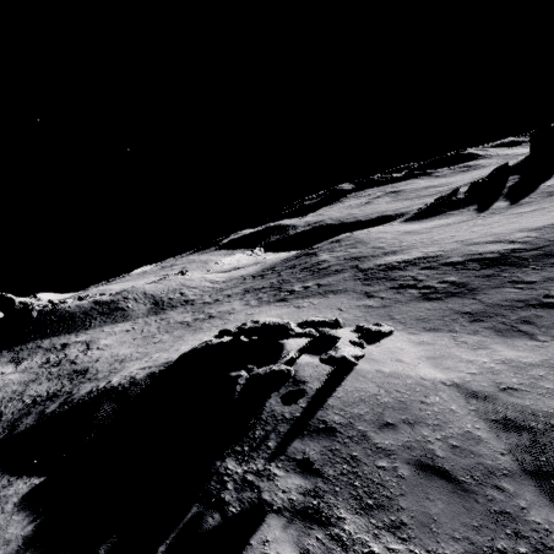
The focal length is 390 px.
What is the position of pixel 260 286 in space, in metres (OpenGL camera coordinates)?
(-1.29, -0.75, -29.70)

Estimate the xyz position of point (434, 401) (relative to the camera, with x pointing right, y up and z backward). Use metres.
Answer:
(3.58, -2.85, -9.06)

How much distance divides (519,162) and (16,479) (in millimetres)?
61724

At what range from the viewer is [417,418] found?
342 inches

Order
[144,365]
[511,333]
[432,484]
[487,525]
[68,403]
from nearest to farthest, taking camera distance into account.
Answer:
[487,525]
[432,484]
[511,333]
[68,403]
[144,365]

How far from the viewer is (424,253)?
22.5 m

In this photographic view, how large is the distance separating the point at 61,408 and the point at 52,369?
513 inches

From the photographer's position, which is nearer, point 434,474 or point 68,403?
point 434,474

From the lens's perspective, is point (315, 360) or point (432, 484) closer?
point (432, 484)

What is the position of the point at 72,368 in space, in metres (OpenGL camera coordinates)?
(-12.43, -5.59, -23.57)

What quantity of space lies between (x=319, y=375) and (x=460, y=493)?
4635 millimetres

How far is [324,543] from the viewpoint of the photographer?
6.39 meters

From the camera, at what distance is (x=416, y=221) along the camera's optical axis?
39774 millimetres

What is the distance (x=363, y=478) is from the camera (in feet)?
24.8

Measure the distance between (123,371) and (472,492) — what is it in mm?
13894

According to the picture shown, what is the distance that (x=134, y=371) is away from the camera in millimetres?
15309

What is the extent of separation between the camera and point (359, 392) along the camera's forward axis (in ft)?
32.4

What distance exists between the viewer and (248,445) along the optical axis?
29.4 ft

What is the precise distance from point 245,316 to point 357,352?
11857mm

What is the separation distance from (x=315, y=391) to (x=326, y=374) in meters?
0.80

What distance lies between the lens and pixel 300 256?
35712 mm

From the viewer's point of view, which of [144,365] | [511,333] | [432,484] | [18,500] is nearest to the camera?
[432,484]

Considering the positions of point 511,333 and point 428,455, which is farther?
point 511,333
